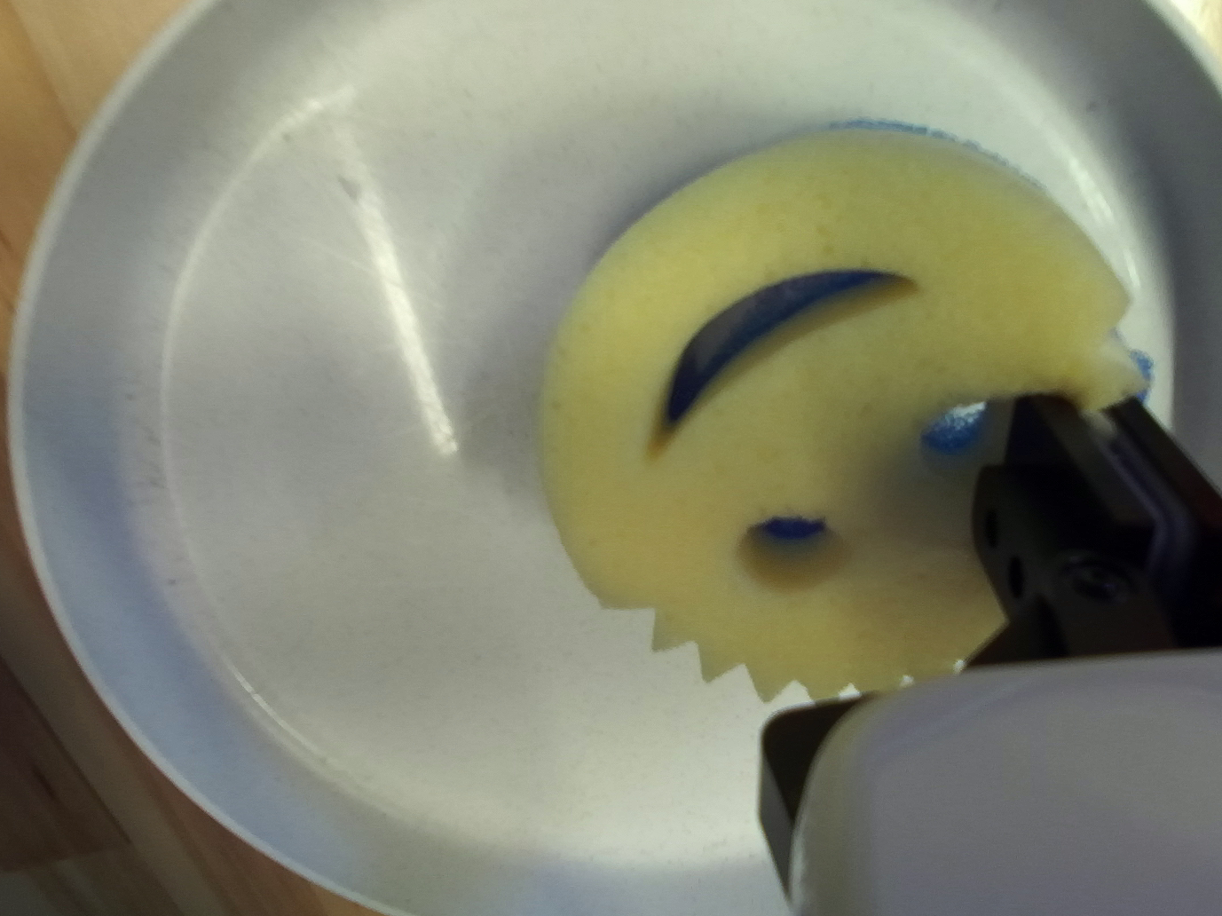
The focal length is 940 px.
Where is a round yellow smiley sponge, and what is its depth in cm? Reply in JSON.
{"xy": [765, 394], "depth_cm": 14.9}
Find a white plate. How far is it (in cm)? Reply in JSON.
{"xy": [267, 377], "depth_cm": 18.9}
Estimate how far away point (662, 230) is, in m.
0.14
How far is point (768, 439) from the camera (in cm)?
15.3
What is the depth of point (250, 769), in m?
0.22
